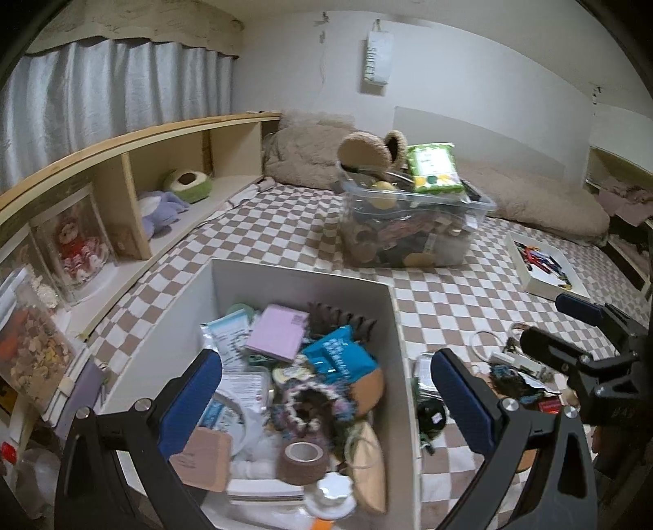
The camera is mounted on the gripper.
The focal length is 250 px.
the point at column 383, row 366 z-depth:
28 centimeters.
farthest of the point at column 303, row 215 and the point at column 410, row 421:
The point at column 303, row 215.
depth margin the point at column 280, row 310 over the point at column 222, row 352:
6 centimeters.
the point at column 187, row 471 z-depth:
15 centimeters.
